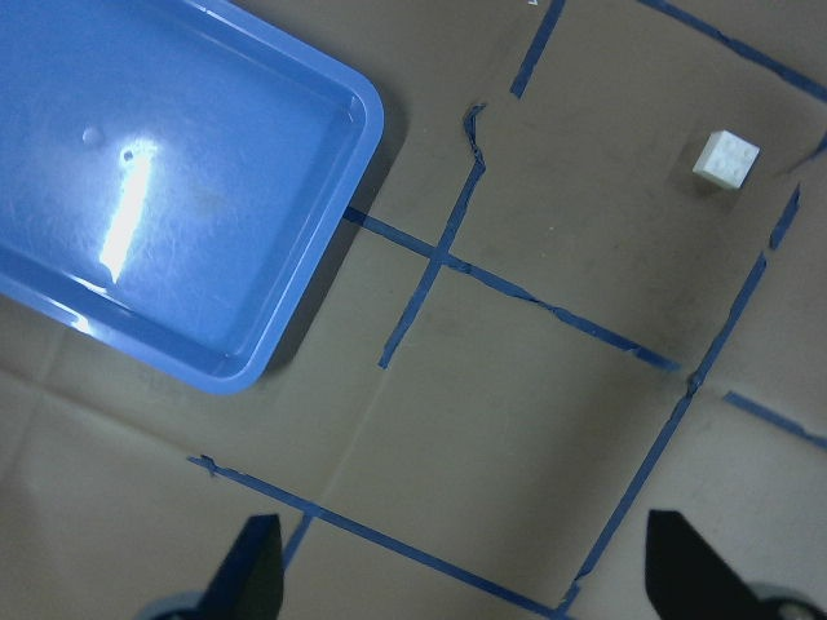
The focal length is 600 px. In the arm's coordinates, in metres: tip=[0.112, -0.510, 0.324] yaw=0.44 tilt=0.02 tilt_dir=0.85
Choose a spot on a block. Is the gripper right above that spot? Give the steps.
Block: at (728, 158)
Where the gripper would land: (423, 340)
Gap right in the image ≈ 0.230 m
Gap up in the image ≈ 0.136 m
Image right, in the arm's axes = (cos(yaw), sin(yaw)) = (cos(0.44), sin(0.44)) = (0.905, 0.426)
Image up, in the arm's axes = (-sin(yaw), cos(yaw)) = (-0.426, 0.905)
Move = gap right × image right + gap up × image up = 0.230 × (0.905, 0.426) + 0.136 × (-0.426, 0.905) = (0.150, 0.221) m
Goal = tip + move = (0.112, -0.510) + (0.150, 0.221) = (0.262, -0.289) m
Length of the move = √(0.150² + 0.221²) = 0.267 m
Lined up (within 0.02 m)? 0.267 ≥ 0.02, so no
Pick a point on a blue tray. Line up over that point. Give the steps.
Blue tray: at (188, 149)
Where the gripper would land: (423, 340)
Gap right in the image ≈ -0.178 m
Gap up in the image ≈ 0.153 m
Image right, in the arm's axes = (cos(yaw), sin(yaw)) = (cos(0.44), sin(0.44)) = (0.905, 0.426)
Image up, in the arm's axes = (-sin(yaw), cos(yaw)) = (-0.426, 0.905)
Move = gap right × image right + gap up × image up = -0.178 × (0.905, 0.426) + 0.153 × (-0.426, 0.905) = (-0.226, 0.063) m
Goal = tip + move = (0.112, -0.510) + (-0.226, 0.063) = (-0.114, -0.447) m
Length of the move = √((-0.226)² + 0.063²) = 0.235 m
Already lined up (within 0.02 m)? 0.235 ≥ 0.02, so no
